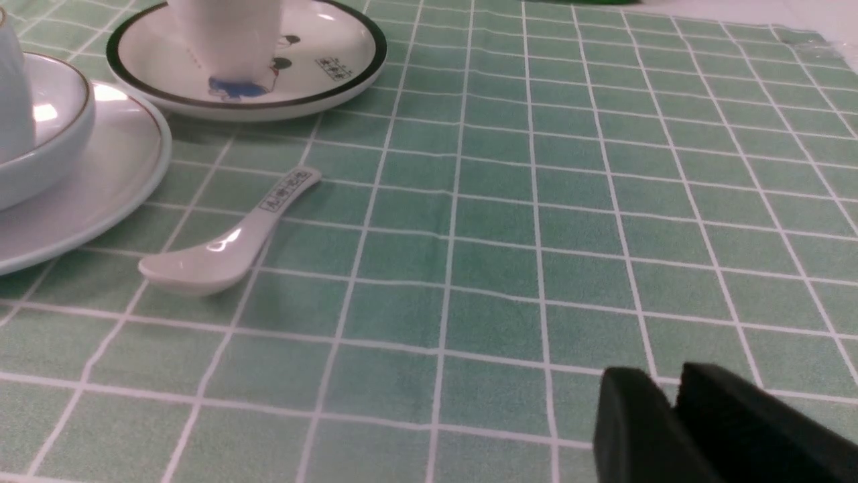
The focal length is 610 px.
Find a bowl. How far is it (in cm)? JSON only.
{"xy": [64, 99], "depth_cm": 32.3}
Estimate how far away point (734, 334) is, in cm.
30.0
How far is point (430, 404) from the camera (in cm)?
25.6
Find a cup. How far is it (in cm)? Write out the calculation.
Location: (230, 27)
Edges: (186, 41), (277, 41)
Span in the image = 277 - 186 = 91 px
True span: about 5.7 cm
Depth = focal length * true span / span in the image = 610 * 5.7 / 91 = 38.2 cm
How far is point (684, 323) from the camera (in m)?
0.30
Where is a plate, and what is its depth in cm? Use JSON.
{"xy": [61, 219], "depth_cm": 30.4}
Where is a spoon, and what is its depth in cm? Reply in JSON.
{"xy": [198, 270], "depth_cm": 28.1}
